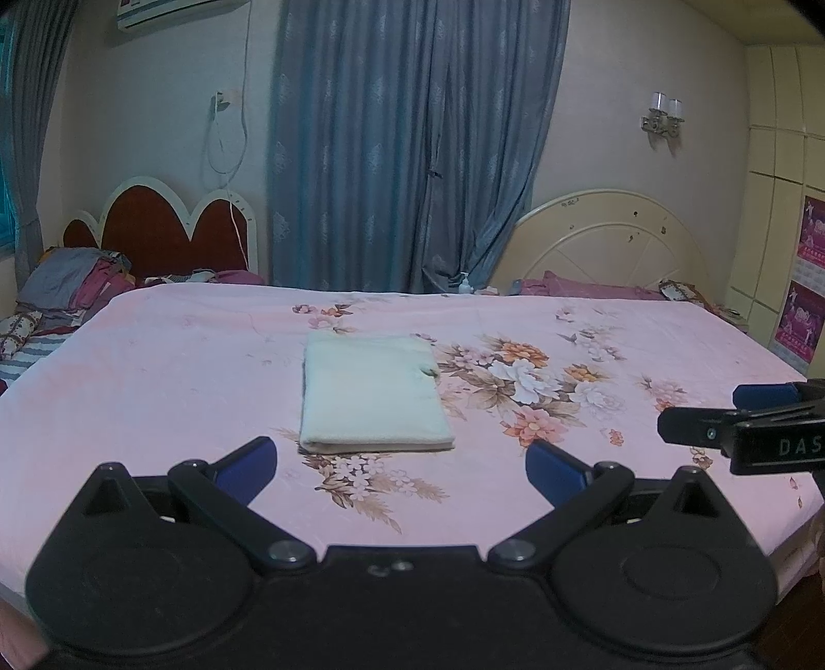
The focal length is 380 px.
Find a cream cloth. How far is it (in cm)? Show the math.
Position in the image: (374, 395)
Opposite edges: (302, 391), (440, 399)
Apparent size = √((440 − 302)² + (399 − 391)²) = 138 px
True size ≈ 18.2 cm
Depth = focal length × true size / apparent size = 380 × 18.2 / 138 = 50.1 cm
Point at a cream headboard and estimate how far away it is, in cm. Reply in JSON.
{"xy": [614, 243], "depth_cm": 196.9}
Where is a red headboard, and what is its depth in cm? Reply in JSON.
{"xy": [155, 227], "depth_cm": 168.6}
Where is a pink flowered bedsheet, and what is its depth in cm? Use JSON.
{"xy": [155, 371], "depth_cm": 52.0}
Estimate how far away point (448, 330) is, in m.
0.75
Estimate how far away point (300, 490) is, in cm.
36.5
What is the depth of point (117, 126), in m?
1.44
